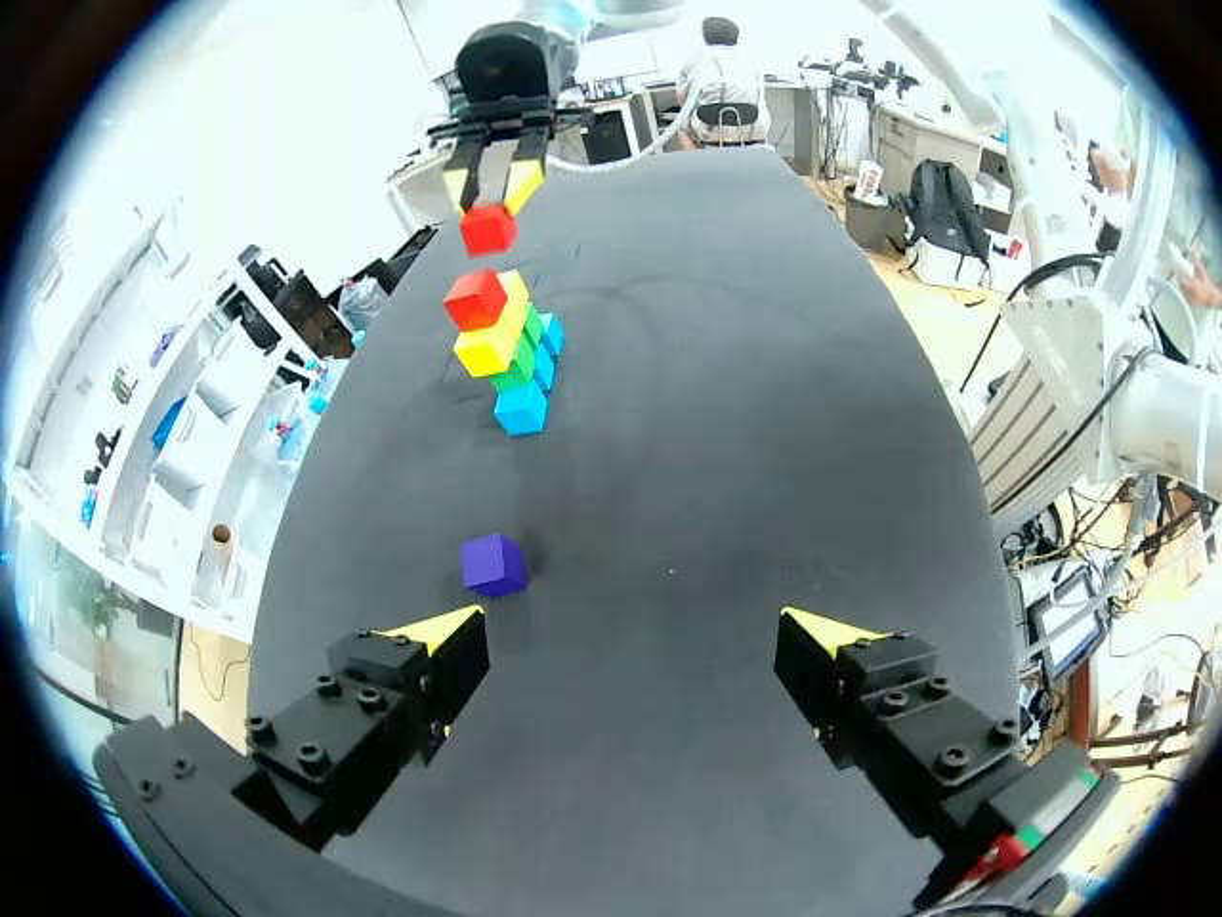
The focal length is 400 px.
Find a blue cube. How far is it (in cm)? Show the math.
Position in the image: (520, 411)
Edges: (514, 389), (530, 432)
Size in the image = sqrt((530 - 514)^2 + (432 - 389)^2) = 46 px
Actual size: about 3.6 cm
Depth = focal length * actual size / size in the image = 400 * 3.6 / 46 = 31.3 cm
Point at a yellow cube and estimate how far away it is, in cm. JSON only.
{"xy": [485, 352], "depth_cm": 25.2}
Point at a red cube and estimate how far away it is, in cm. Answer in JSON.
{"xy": [478, 297], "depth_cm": 23.0}
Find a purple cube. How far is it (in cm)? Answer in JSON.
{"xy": [493, 568], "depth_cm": 22.8}
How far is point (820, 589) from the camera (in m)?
0.209
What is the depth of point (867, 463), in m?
0.241
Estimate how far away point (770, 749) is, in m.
0.169
